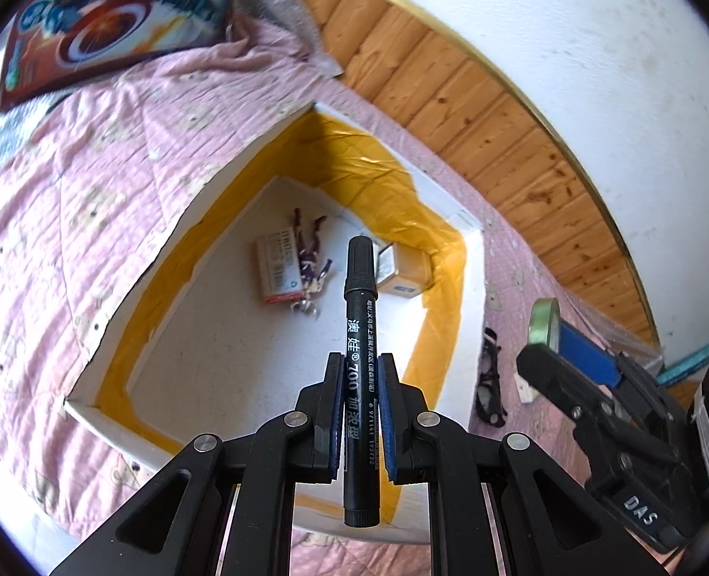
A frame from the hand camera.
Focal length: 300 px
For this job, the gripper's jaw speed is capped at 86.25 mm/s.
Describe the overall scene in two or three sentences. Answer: A black gripper holds a dark marker pen upright above an open white box lined around the inside with yellow-orange tape. Two small boxes and a little bundle of dark, twisted items lie in the box. It rests on a pink patterned quilt, with wood panelling and a pale surface beyond.
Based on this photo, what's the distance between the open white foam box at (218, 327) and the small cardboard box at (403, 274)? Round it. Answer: 19 centimeters
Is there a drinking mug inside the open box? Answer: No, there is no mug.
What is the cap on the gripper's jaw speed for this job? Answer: The jaw speed is capped at 86.25 mm/s.
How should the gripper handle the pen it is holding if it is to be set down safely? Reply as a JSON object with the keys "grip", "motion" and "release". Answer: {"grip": "keep a firm but gentle hold on the barrel", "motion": "lower it slowly into a clear area without hitting the other items", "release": "open the jaws only once the pen is supported"}
